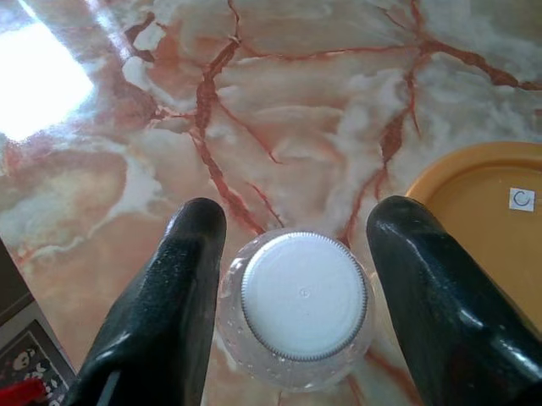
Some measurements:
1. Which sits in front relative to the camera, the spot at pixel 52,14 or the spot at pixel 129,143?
spot at pixel 129,143
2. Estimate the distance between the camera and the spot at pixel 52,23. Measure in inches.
11.7
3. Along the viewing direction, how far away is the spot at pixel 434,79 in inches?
10.5
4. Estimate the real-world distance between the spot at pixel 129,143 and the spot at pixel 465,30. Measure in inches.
11.2
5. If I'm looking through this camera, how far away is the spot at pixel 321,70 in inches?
10.7
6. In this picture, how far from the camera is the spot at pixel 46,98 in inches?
10.6
